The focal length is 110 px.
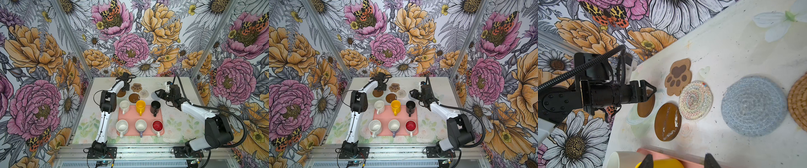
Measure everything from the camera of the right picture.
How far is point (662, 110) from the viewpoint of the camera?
36.5cm

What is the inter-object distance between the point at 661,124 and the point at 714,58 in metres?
0.238

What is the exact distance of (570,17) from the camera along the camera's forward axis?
0.489 meters

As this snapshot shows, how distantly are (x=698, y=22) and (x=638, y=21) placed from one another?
0.727 ft

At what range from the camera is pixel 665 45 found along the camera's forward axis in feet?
1.801

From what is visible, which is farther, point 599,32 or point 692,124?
point 599,32

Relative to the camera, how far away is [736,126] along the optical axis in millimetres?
204

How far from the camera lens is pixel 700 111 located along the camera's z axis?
0.885ft

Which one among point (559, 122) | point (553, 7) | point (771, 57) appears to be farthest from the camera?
point (553, 7)

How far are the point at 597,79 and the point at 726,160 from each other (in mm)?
332

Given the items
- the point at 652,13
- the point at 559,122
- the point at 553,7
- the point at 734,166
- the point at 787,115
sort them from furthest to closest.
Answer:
1. the point at 553,7
2. the point at 652,13
3. the point at 559,122
4. the point at 734,166
5. the point at 787,115

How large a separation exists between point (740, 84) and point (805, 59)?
0.098m

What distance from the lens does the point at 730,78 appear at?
0.252 meters

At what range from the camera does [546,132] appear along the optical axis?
227mm

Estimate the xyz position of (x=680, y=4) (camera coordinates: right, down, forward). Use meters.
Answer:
(0.026, -0.231, 0.377)

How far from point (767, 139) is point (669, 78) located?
31.1 centimetres

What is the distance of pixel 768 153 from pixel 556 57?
0.894m

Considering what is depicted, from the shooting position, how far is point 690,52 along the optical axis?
384mm

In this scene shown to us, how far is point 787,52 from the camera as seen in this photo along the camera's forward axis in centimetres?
19.6

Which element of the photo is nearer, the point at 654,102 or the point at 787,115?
the point at 787,115

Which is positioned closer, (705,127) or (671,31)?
(705,127)

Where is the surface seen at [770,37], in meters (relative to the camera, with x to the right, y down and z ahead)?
(0.198, -0.086, 0.225)

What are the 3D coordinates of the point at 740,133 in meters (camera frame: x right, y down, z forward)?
(0.127, 0.086, 0.195)
